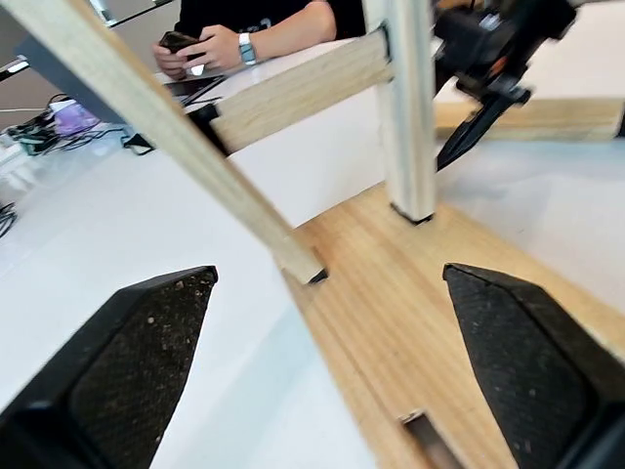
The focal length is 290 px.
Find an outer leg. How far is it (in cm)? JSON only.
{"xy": [406, 106], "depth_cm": 19.1}
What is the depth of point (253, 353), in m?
0.22
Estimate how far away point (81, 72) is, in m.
0.12
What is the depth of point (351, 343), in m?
0.19
